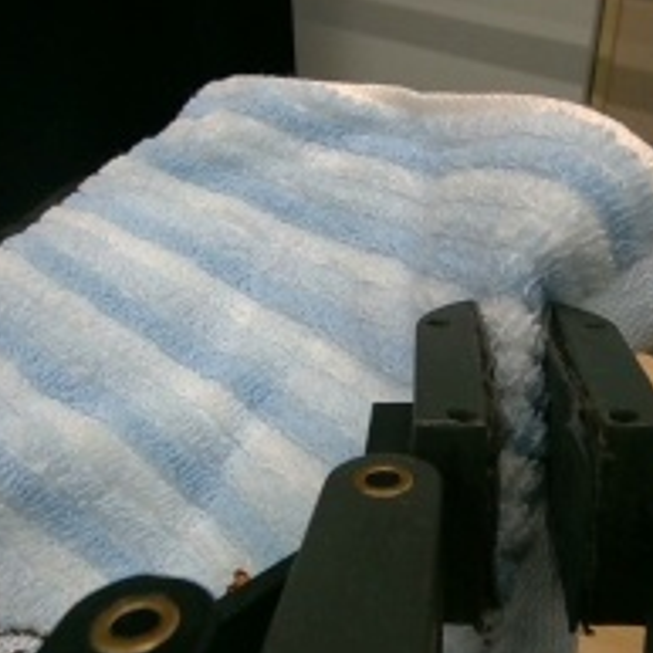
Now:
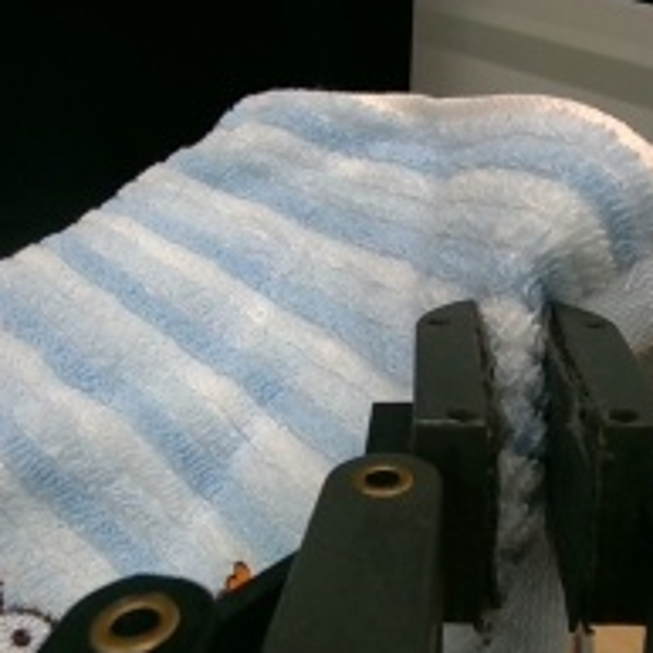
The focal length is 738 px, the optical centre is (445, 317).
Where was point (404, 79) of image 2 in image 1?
[289, 55]
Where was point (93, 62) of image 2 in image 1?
out of view
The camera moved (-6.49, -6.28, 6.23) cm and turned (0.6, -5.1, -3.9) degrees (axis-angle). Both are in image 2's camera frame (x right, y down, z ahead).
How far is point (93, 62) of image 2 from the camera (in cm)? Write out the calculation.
Same point in image 1: out of view, so can't triangulate
Depth by eye: about 120.8 cm
